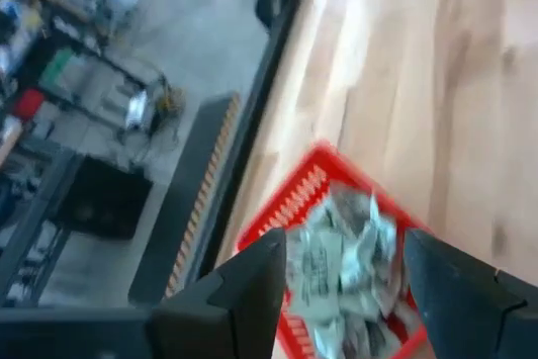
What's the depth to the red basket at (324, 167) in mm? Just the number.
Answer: 262
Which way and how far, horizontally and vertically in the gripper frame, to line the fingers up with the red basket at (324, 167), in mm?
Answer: 5 to the left, 21 down
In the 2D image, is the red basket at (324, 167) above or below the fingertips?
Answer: above
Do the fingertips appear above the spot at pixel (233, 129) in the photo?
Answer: no
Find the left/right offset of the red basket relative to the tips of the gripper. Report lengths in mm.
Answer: 5 to the left
